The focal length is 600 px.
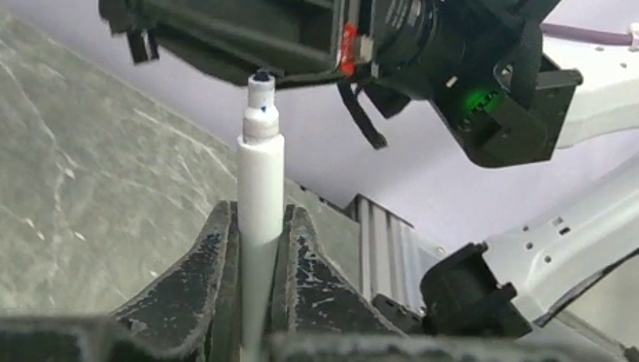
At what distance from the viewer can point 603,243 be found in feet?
1.547

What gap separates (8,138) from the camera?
51.2 cm

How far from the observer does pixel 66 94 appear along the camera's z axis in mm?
607

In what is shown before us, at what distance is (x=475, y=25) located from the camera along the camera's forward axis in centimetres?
30.7

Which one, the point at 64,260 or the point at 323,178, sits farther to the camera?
the point at 323,178

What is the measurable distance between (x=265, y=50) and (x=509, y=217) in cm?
69.0

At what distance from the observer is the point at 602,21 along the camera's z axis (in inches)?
27.62

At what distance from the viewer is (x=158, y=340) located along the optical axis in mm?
70

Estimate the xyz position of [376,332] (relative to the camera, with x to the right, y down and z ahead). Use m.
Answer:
(0.007, 0.019, 0.075)

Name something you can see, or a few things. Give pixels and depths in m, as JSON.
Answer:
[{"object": "white-barrelled pen", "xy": [260, 151], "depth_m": 0.109}]

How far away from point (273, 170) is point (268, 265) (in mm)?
19

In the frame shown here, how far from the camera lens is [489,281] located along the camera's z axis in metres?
0.500

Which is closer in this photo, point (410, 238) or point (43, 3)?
point (43, 3)

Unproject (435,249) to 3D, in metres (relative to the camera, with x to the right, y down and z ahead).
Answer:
(0.159, 0.093, 0.837)

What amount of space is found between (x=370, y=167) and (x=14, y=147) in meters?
0.448

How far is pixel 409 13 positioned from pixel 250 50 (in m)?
0.099

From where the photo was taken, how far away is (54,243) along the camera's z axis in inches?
18.06

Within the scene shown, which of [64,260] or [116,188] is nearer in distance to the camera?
[64,260]
